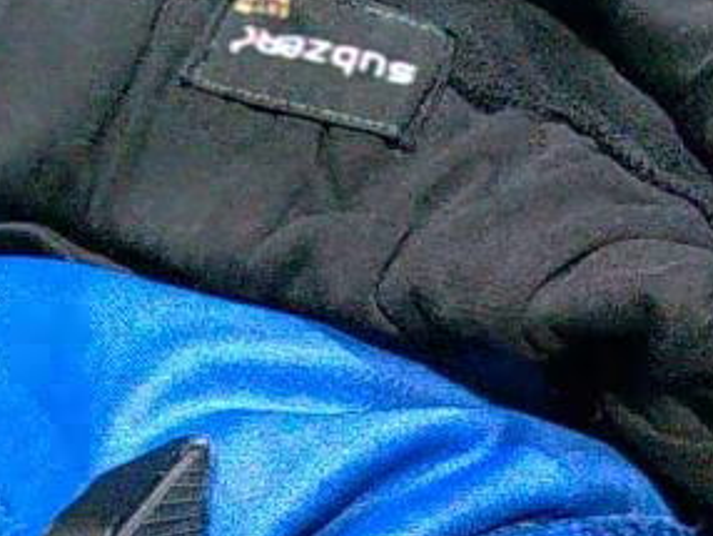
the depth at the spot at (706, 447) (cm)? 12.9 centimetres.
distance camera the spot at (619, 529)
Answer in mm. 120 millimetres.
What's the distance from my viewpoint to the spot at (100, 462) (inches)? 4.7 inches.
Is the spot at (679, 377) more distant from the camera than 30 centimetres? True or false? False.
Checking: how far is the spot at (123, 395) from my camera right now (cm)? 12.5 centimetres.
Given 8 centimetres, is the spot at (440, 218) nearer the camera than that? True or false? False.
